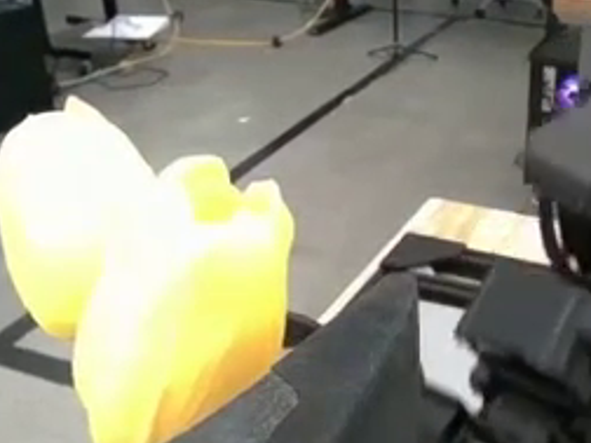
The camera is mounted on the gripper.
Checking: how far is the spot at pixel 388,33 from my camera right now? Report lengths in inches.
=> The camera is separated from the spot at pixel 388,33 by 171.6 in.
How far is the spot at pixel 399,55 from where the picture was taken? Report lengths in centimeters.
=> The camera sees the spot at pixel 399,55 at a depth of 402.3 cm.
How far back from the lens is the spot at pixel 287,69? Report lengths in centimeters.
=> From the viewpoint of this photo, the spot at pixel 287,69 is 397.2 cm away.
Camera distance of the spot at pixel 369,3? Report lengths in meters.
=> From where the picture was taken, the spot at pixel 369,3 is about 4.865 m away.
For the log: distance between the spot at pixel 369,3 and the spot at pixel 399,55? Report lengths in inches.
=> The estimated distance from the spot at pixel 399,55 to the spot at pixel 369,3 is 39.1 in.
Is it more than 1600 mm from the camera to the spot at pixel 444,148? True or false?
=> true
